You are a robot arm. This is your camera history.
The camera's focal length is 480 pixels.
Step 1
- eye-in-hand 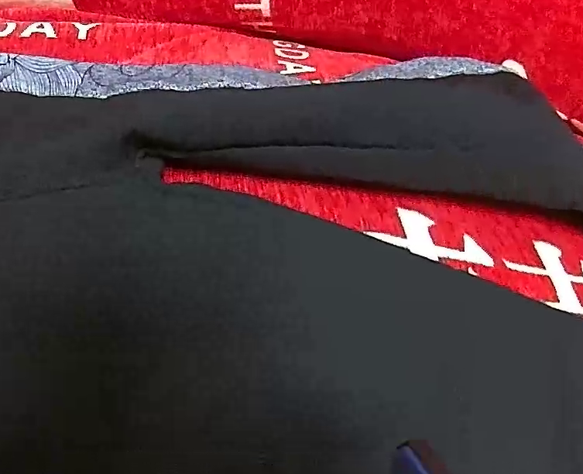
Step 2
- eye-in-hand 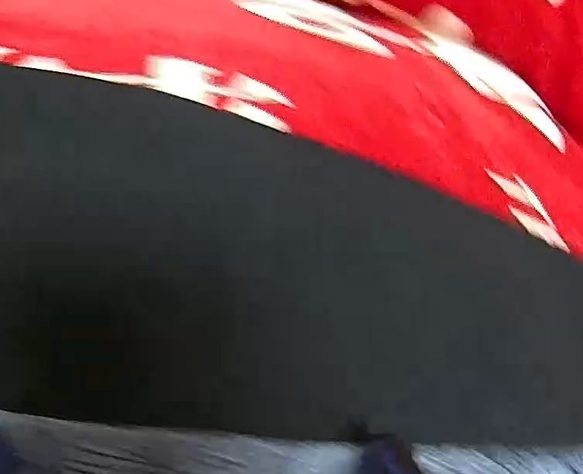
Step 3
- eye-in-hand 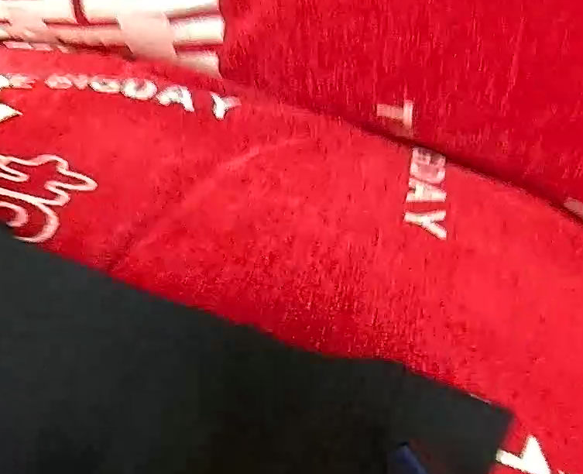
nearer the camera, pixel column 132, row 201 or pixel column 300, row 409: pixel column 300, row 409
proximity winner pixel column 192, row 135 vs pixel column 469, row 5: pixel column 469, row 5
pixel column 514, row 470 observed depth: 21.3 centimetres
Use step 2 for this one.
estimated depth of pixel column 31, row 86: 15.1 centimetres
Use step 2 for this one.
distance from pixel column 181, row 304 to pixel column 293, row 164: 7.1 centimetres
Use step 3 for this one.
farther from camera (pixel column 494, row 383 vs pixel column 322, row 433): pixel column 494, row 383
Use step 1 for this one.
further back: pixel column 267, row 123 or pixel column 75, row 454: pixel column 267, row 123
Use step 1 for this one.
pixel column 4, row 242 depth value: 18.8 centimetres
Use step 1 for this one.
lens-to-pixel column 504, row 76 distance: 32.6 centimetres
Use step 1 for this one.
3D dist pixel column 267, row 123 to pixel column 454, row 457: 17.8 centimetres
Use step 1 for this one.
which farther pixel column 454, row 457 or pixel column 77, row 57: pixel column 77, row 57
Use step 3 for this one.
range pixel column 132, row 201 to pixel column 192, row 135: 9.6 centimetres
